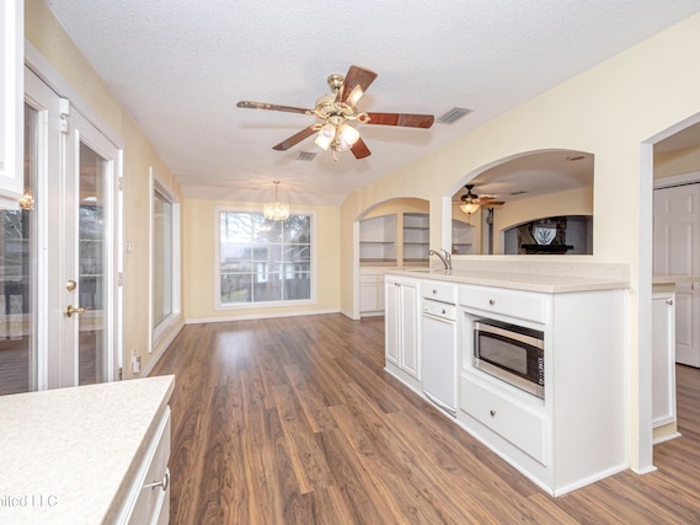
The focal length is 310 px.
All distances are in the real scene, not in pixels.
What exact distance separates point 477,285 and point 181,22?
228 cm

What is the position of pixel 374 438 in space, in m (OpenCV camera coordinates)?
(0.16, 1.18, 2.10)

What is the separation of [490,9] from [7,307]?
2.64m

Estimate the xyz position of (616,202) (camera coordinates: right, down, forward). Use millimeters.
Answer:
(1613, -363, 1933)

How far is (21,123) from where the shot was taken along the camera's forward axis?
76cm

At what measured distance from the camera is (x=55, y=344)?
1.59 metres

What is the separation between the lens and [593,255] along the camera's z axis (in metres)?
2.06

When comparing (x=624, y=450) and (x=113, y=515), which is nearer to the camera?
(x=113, y=515)

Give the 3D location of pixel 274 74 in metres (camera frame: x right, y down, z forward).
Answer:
(-0.50, -1.26, 2.09)

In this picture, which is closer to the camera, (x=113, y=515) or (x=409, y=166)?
(x=113, y=515)

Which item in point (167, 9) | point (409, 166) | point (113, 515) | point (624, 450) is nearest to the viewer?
point (113, 515)

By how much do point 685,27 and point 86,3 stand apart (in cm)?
298

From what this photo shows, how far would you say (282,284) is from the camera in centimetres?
632

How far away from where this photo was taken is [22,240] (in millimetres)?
1433

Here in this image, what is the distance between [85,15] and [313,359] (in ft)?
10.9

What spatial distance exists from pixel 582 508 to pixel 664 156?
12.9 feet

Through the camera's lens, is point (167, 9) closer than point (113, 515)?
No

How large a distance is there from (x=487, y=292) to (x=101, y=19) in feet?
8.62

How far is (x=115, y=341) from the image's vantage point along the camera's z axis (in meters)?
2.32

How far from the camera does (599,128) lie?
2.01m

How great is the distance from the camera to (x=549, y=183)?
5122 millimetres

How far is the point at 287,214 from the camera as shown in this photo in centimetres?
504

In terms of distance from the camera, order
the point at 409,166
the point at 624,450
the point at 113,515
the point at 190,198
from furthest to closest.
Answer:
the point at 190,198 > the point at 409,166 > the point at 624,450 > the point at 113,515
